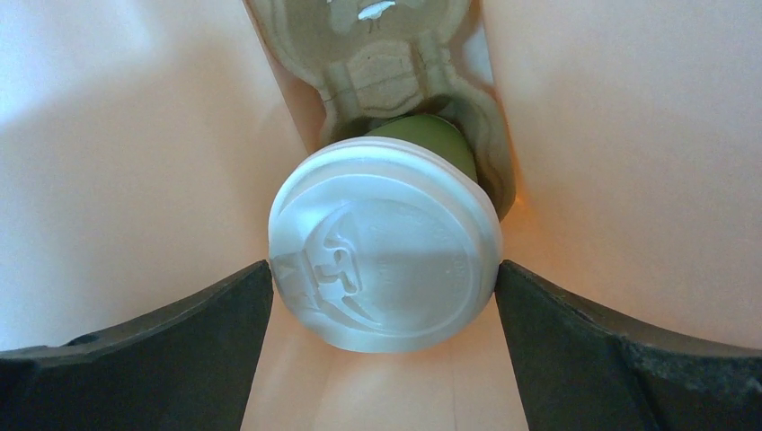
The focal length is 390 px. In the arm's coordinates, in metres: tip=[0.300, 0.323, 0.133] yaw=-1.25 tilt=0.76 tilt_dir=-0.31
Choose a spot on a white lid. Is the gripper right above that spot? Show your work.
White lid: pixel (387, 240)
Where the gripper would land: (382, 267)
Gap right in the picture ≈ -0.003 m
Gap up in the picture ≈ 0.015 m
Picture right, in the arm's axes = (cos(yaw), sin(yaw)) = (cos(-1.25), sin(-1.25)) = (0.315, -0.949)
Picture up, in the arm's axes = (-sin(yaw), cos(yaw)) = (0.949, 0.315)
Move = gap right × picture right + gap up × picture up = -0.003 × (0.315, -0.949) + 0.015 × (0.949, 0.315) = (0.013, 0.008) m
Target = tip + move = (0.300, 0.323) + (0.013, 0.008) = (0.313, 0.331) m
Distance to move = √(0.013² + 0.008²) = 0.015 m
Lined up (within 0.02 m)? 0.015 < 0.02, so yes
